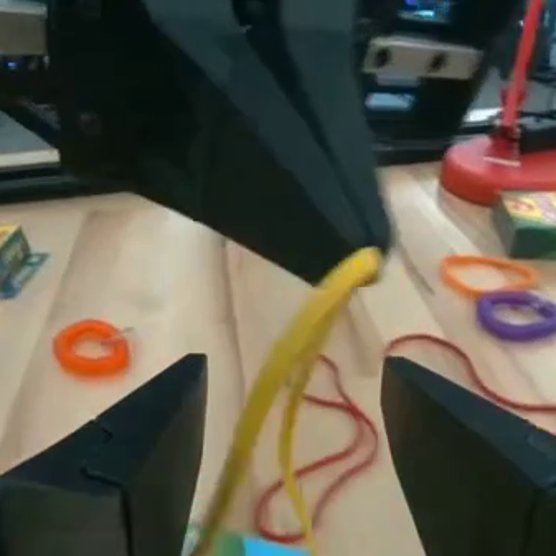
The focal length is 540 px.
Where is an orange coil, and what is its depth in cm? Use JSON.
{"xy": [91, 329], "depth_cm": 37.1}
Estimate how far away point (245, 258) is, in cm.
45.2
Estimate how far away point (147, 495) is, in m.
0.066
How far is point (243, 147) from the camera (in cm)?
9.0
